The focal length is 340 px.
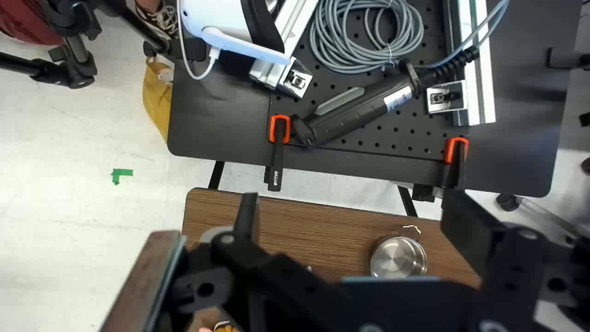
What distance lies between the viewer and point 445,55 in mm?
553

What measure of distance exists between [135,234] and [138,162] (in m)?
0.285

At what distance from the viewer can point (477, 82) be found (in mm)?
532

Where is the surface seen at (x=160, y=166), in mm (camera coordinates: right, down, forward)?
(-525, -1, 1320)

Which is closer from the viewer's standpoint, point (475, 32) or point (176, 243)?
point (176, 243)

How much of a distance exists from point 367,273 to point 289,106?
1.079 ft

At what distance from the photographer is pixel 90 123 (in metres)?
1.291

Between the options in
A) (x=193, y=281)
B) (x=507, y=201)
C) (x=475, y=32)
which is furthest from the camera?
(x=507, y=201)

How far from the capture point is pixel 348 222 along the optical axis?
23.64 inches

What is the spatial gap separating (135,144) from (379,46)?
1079 millimetres

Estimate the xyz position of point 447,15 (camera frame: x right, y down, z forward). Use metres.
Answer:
(0.243, -0.240, 0.538)

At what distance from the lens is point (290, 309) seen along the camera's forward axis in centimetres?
8.0

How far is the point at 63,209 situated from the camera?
51.30 inches

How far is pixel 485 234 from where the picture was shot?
0.122 metres

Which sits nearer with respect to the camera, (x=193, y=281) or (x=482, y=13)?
(x=193, y=281)

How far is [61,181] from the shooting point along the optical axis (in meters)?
1.297

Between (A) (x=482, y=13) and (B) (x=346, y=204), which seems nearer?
(A) (x=482, y=13)

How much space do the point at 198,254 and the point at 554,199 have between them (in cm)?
159.0

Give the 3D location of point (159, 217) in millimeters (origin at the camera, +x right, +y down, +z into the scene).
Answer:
(-532, 201, 1331)

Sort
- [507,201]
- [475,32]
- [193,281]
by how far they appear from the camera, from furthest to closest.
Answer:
1. [507,201]
2. [475,32]
3. [193,281]

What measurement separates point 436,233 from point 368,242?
4.99 inches

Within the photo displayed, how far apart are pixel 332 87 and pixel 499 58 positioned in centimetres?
28.9

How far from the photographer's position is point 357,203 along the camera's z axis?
1404mm
